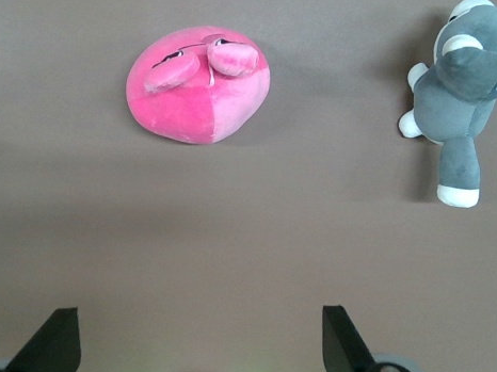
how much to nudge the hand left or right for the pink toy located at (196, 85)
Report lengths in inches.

Left by 0.9 in

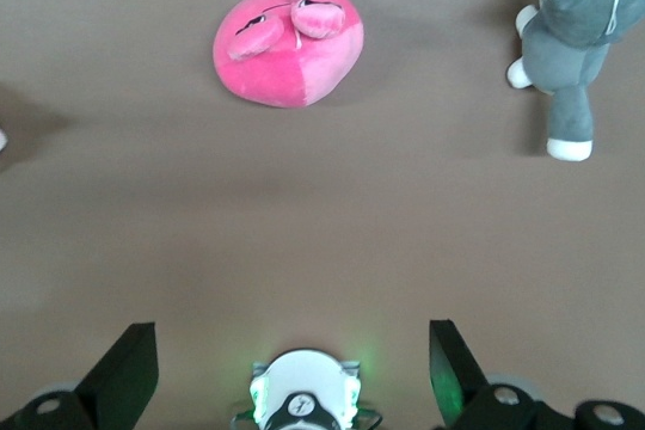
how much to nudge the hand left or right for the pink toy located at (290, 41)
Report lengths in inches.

Left by 0.8 in

